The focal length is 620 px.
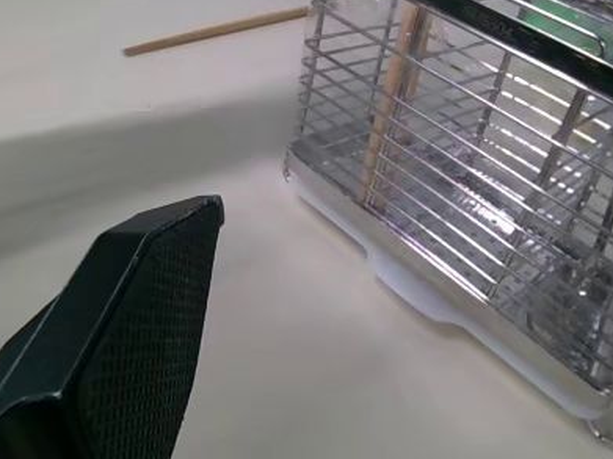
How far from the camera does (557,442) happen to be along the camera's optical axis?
25.5 cm

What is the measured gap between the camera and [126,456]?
0.227 ft

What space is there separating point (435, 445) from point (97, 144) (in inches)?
9.65

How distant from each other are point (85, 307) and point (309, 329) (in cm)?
21.9

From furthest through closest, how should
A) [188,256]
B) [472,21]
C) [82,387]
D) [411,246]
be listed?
1. [411,246]
2. [472,21]
3. [188,256]
4. [82,387]

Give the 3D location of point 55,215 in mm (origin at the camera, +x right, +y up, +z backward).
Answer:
(-122, 7, -312)

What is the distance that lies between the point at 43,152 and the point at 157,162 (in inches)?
2.41

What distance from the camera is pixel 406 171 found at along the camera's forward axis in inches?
11.15

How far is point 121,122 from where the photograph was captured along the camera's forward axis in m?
0.38

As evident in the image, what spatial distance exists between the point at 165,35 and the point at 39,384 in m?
0.47

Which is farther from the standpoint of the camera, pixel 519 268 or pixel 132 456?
pixel 519 268

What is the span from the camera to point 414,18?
27.5 cm

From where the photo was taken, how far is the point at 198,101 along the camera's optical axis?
0.42 metres

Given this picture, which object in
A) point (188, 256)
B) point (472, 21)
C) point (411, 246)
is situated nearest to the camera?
point (188, 256)

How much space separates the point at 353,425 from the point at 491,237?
0.10 m

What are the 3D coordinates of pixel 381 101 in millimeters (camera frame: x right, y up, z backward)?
(35, 59, -280)

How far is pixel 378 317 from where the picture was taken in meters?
0.29

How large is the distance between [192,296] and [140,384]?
1.9 cm

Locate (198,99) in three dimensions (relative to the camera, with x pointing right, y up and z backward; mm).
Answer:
(-73, 89, -424)

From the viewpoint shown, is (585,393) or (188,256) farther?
(585,393)

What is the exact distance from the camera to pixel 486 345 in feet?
0.92

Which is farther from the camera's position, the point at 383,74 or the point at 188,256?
the point at 383,74

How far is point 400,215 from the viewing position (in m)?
0.29
